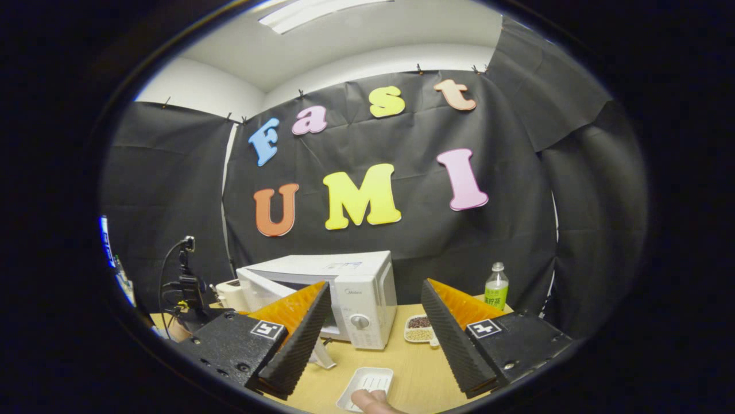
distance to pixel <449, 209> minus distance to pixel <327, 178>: -0.19 m.
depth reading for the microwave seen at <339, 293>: 0.35 m.
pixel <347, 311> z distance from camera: 0.34 m.
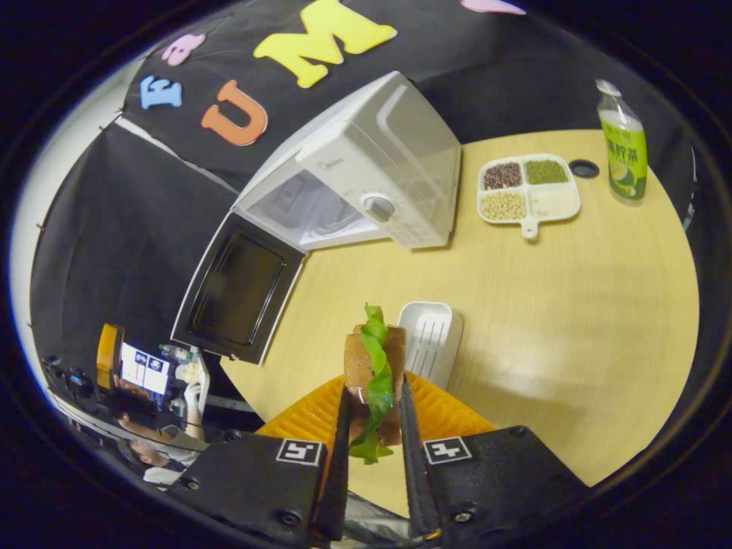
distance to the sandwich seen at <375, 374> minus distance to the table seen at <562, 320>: -0.08 m.
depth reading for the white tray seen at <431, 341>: 0.27 m.
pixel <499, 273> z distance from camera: 0.27 m.
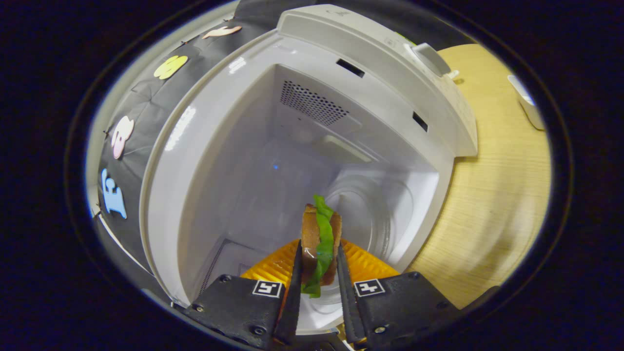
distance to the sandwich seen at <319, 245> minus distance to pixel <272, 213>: -0.21 m.
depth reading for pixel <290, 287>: 0.06 m.
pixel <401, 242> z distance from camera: 0.12 m.
